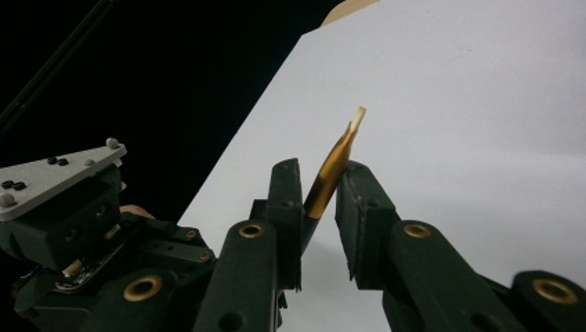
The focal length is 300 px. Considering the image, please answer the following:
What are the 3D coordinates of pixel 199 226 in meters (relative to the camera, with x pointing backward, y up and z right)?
(-0.458, -0.093, -0.142)

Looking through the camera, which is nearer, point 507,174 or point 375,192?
point 375,192

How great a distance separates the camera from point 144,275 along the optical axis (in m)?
0.06

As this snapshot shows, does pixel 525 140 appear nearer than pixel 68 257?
No

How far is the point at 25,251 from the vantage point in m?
0.14

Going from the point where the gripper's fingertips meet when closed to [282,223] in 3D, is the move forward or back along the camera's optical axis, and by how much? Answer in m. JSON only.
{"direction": "back", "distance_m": 0.037}

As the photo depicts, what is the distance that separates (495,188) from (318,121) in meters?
0.23

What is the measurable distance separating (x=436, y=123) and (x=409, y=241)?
198 millimetres

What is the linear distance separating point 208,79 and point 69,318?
3.394 ft

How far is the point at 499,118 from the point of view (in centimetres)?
19.9

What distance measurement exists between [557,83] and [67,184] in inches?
10.89

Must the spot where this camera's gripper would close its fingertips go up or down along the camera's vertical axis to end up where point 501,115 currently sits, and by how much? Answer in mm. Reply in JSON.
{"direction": "up", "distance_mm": 40}

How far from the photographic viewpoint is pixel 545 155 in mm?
166

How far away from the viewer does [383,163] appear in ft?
0.83

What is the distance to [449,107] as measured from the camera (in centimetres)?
23.4

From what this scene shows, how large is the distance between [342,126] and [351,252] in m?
0.26

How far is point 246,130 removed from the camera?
0.54 metres

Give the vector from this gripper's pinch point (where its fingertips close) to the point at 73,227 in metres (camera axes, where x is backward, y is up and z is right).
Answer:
(-0.030, -0.023, -0.113)

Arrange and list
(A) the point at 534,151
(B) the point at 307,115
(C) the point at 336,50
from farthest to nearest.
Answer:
1. (C) the point at 336,50
2. (B) the point at 307,115
3. (A) the point at 534,151

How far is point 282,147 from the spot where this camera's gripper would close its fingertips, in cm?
29.4

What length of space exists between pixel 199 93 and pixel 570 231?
106.9cm

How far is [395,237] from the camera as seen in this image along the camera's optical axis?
2.64 inches

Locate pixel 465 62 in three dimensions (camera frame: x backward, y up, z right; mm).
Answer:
(-248, 85, 143)

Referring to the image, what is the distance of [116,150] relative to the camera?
0.16m

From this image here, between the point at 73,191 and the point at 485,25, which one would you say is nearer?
the point at 73,191

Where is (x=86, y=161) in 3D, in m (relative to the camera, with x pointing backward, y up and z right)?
(-0.146, 0.002, -0.101)

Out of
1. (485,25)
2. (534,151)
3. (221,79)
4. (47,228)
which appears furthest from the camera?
(221,79)
